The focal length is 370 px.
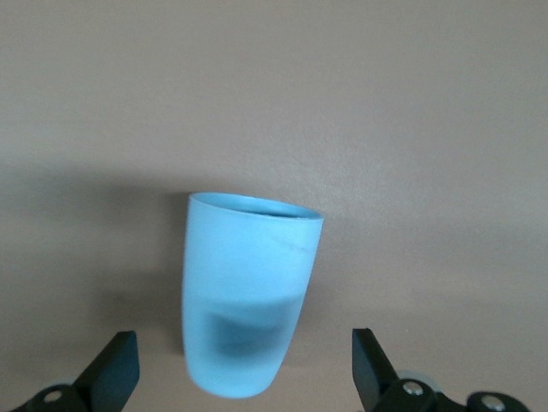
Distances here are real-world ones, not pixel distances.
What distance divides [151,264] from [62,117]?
0.363ft

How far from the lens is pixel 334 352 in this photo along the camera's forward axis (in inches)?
10.06

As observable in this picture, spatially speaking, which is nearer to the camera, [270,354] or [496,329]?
[270,354]

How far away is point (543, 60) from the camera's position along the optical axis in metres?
0.27

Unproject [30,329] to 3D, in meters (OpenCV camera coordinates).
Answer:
(-0.158, 0.080, 0.233)

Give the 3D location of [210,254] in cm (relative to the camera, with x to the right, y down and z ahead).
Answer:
(-3.1, 2.3, 17.7)

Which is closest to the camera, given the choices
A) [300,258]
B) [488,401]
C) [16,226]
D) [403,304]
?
[488,401]

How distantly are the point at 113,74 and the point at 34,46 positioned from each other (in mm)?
51

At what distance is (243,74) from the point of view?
9.52 inches

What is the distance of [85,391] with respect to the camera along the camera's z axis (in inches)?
4.42

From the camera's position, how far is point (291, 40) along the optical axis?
24.5cm

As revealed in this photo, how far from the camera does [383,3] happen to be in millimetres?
250

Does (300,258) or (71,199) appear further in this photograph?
(71,199)

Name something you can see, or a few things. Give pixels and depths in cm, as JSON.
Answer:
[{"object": "cup", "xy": [249, 277], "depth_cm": 17.5}]

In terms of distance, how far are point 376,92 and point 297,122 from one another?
0.06 m

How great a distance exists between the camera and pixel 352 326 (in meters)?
0.26

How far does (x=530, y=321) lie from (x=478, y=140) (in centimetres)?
14.1

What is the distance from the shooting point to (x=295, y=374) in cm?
25.3
